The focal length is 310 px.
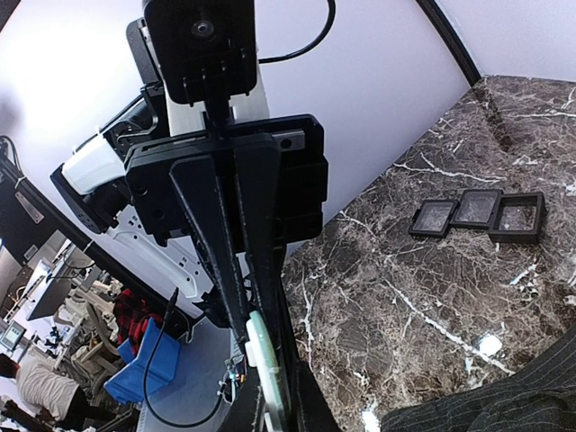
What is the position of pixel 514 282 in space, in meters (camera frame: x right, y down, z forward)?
(0.270, 0.075, 0.278)

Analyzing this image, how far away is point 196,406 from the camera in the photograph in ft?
1.737

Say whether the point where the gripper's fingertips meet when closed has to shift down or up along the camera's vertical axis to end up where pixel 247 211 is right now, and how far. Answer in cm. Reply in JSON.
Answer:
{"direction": "up", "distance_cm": 5.4}

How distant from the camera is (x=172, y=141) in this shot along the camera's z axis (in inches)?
5.71

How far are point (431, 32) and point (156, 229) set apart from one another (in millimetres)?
742

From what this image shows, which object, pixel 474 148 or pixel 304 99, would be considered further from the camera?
pixel 304 99

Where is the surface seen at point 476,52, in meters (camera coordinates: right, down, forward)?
(0.470, -0.391, 0.561)

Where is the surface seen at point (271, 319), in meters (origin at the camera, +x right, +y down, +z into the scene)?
(-0.003, 0.034, 0.098)

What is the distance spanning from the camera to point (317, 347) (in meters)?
0.446

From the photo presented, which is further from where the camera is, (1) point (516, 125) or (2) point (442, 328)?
(1) point (516, 125)

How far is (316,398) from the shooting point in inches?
2.73

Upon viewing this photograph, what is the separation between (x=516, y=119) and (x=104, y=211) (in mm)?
710

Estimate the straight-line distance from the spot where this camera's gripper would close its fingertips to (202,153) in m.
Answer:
0.093

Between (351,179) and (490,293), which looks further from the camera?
(351,179)

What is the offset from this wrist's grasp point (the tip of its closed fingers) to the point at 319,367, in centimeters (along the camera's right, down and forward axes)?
(5.9, 16.9, 31.9)

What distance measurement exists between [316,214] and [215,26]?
0.356ft

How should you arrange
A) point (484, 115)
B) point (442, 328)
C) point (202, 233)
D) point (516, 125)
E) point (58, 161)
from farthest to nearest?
point (58, 161), point (484, 115), point (516, 125), point (442, 328), point (202, 233)

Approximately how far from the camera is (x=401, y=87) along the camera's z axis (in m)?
0.618

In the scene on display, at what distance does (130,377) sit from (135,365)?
0.192ft

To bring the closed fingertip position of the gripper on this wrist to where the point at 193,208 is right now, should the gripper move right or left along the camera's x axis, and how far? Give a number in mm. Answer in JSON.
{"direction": "left", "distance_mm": 34}

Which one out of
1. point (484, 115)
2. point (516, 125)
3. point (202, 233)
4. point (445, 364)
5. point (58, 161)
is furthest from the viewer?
point (58, 161)

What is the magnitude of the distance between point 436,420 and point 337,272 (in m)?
0.364

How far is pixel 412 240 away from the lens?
45.5 cm

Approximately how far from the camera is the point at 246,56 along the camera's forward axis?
4.07 inches

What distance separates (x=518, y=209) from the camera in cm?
32.3

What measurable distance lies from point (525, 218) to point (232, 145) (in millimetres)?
379

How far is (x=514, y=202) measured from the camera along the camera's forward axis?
0.332 meters
